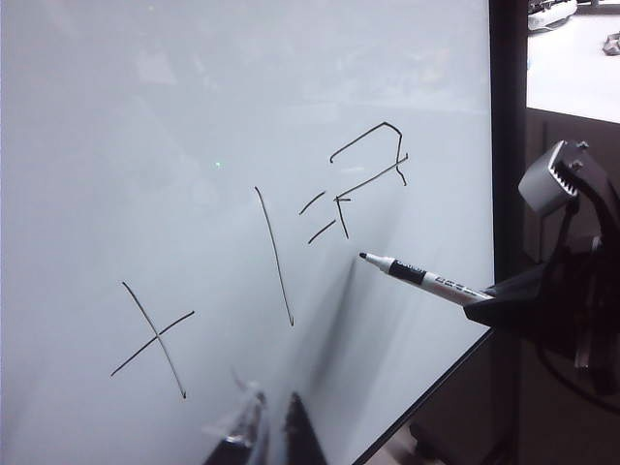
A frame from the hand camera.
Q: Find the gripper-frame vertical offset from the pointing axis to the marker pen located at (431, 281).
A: 4.6 inches down
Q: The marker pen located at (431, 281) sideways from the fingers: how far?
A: 3.7 inches to the right
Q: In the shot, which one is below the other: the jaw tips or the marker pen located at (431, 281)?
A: the jaw tips
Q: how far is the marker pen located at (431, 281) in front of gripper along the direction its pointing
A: 8.4 inches
